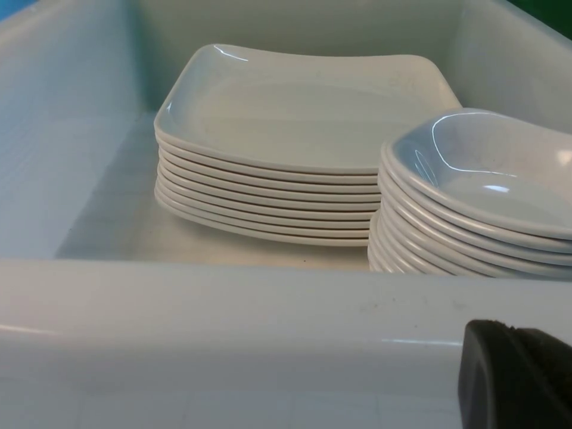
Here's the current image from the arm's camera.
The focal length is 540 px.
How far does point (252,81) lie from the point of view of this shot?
Roughly 21 inches.

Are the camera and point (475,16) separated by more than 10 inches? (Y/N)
Y.

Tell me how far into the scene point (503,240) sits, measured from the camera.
Roughly 9 inches.

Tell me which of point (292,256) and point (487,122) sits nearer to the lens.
Point (487,122).

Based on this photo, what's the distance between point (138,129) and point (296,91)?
Roughly 7 inches.

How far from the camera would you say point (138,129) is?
Roughly 22 inches.

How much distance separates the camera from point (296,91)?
Roughly 21 inches.

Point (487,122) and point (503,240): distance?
Roughly 5 inches.

